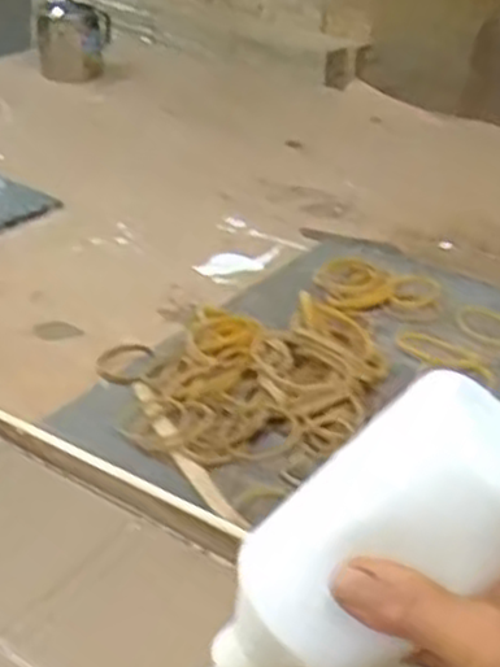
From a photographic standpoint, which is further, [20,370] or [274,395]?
[20,370]

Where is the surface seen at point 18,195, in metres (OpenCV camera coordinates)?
(-0.230, -0.138, 0.901)

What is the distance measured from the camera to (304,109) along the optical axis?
1.193 meters

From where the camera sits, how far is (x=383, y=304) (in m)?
0.738

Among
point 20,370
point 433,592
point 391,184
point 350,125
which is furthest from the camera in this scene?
point 350,125

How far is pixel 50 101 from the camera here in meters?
1.181

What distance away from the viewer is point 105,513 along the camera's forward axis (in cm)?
52.7

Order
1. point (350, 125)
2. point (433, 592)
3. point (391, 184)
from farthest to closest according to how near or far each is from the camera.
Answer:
point (350, 125) > point (391, 184) > point (433, 592)

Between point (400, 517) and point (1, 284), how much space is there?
1.766 ft

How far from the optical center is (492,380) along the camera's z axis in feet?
2.160

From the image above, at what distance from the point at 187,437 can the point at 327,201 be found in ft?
1.443

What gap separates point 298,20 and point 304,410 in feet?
4.796

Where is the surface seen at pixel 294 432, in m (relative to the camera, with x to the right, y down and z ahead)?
(0.028, 0.064, 0.572)

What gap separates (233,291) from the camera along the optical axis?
2.574ft

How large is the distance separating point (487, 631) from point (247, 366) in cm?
34.7

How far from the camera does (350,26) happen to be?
187.2 cm

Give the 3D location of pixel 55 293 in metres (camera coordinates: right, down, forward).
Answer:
(-0.164, -0.033, 0.762)

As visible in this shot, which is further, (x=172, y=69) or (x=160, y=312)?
(x=172, y=69)

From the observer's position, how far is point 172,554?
1.645 feet

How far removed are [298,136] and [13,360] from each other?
55.1 centimetres

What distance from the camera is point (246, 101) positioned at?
48.14 inches

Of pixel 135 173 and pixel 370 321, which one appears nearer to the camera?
pixel 370 321

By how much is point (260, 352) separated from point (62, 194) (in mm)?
404
